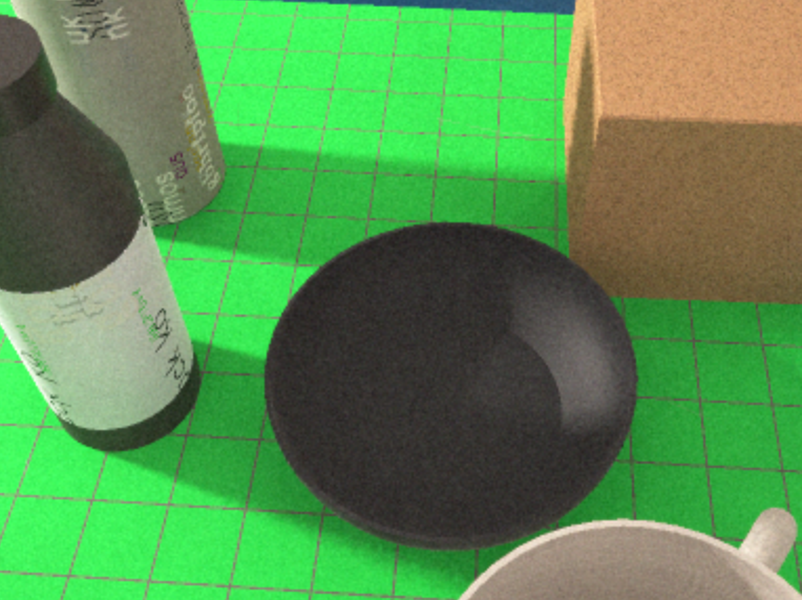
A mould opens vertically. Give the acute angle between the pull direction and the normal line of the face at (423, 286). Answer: 39°
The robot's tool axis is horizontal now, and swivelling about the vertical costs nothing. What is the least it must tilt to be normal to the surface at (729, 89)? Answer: 90°
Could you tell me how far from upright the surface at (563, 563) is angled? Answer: 1°
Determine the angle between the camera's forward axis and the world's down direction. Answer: 36°
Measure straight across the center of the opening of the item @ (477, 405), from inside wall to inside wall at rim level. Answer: 11 cm
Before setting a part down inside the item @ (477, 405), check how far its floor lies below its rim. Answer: 3 cm
